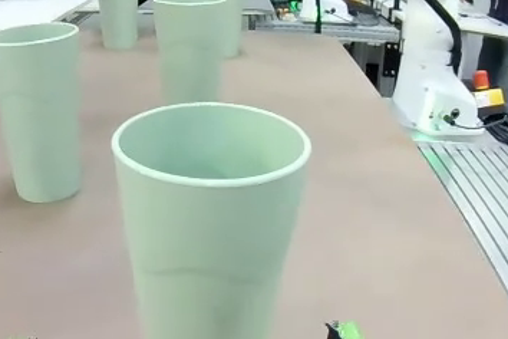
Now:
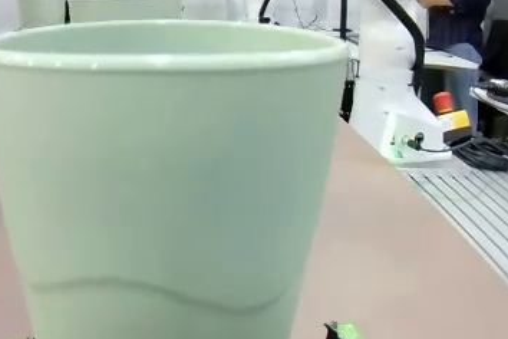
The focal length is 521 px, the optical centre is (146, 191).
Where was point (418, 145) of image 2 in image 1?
[453, 121]
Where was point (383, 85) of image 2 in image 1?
[424, 64]
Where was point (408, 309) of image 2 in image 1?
[402, 272]
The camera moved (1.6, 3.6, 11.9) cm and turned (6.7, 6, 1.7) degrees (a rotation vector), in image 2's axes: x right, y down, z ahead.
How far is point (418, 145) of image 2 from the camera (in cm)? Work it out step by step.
Same point in image 1: (453, 121)
Lens distortion: too large to triangulate
Estimated depth ~ 85.1 cm
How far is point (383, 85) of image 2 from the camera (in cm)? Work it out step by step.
Same point in image 1: (424, 64)
Lens distortion: too large to triangulate
Estimated depth ~ 85.9 cm
